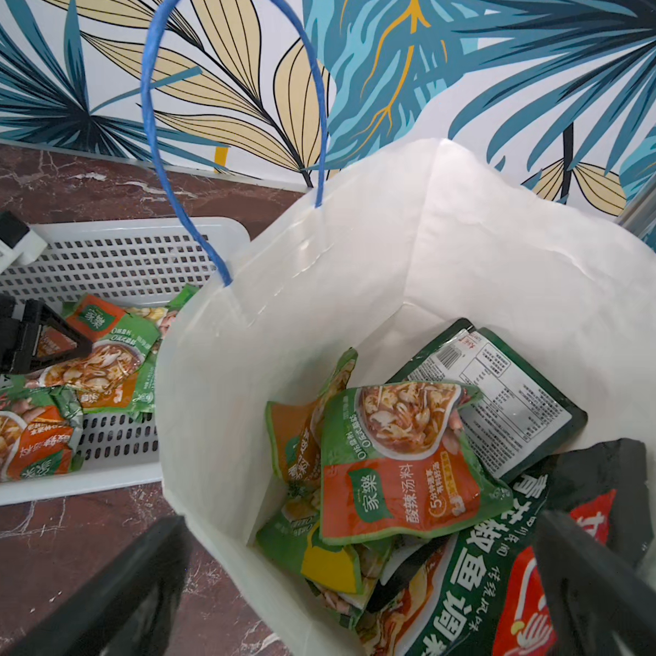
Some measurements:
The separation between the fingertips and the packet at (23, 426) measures 0.446 meters.
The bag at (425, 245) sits 0.345 meters from the camera.
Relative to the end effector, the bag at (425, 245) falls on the right.
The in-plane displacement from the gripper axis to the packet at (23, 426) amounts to 0.345 meters left and 0.169 meters down.
